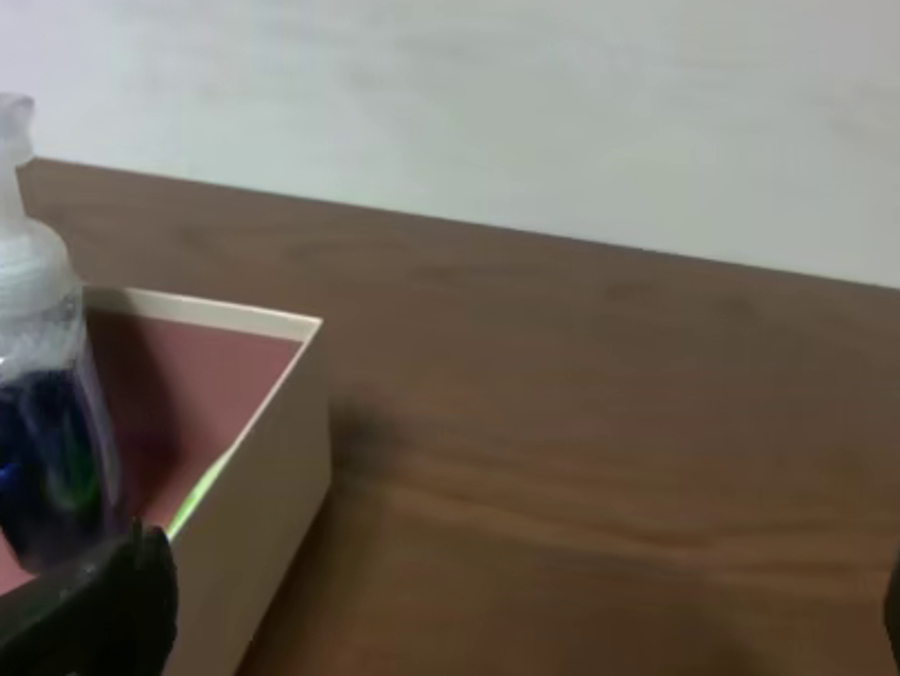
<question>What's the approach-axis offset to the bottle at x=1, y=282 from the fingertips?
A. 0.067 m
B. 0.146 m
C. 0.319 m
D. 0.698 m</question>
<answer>B</answer>
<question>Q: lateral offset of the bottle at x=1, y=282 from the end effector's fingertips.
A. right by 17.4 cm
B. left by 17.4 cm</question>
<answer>B</answer>
